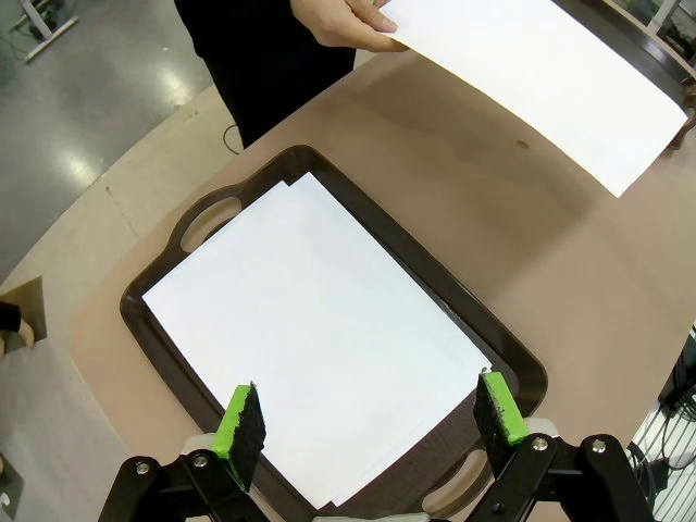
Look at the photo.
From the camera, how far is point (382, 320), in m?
The depth is 0.402 m.
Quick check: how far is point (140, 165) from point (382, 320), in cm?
It's about 156.4 cm.
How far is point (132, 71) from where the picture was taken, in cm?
Estimated at 165.8 cm.
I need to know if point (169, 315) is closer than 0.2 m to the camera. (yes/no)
No
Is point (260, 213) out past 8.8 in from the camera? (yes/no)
Yes
